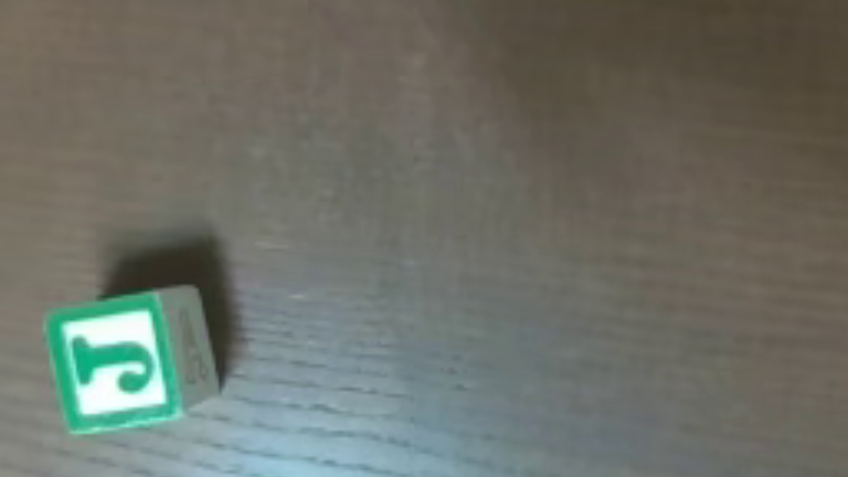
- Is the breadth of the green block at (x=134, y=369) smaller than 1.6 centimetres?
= no
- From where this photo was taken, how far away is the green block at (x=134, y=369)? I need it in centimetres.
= 24.7
